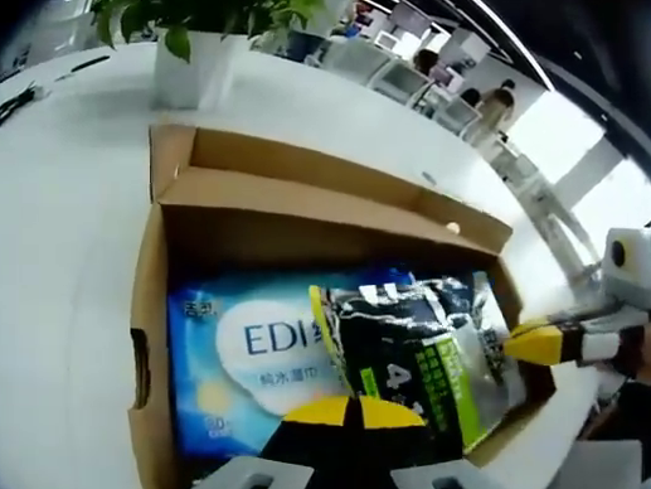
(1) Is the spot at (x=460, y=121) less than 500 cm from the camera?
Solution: yes
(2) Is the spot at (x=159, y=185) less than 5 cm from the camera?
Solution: no
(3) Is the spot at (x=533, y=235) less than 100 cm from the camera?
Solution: yes
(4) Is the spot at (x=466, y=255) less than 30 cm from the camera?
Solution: yes
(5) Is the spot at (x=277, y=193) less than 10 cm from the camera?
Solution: no
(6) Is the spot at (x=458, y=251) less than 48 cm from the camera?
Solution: yes
